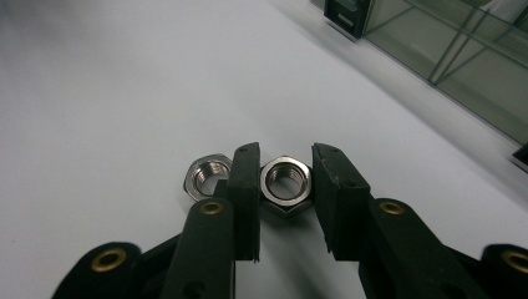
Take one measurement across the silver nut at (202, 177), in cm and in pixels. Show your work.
Real size: about 1.8 cm
Endpoints: (190, 194), (221, 154)
Size in the image = sqrt((221 - 190)^2 + (194 - 154)^2) = 51 px
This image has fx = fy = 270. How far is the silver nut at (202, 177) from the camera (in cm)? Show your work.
Distance = focal length * real size / size in the image = 270 * 1.8 / 51 = 9.5 cm
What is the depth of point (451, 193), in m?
0.108
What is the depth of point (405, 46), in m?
0.137
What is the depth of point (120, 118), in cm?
13.7
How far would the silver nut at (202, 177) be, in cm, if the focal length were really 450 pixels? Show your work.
Distance = focal length * real size / size in the image = 450 * 1.8 / 51 = 15.9 cm
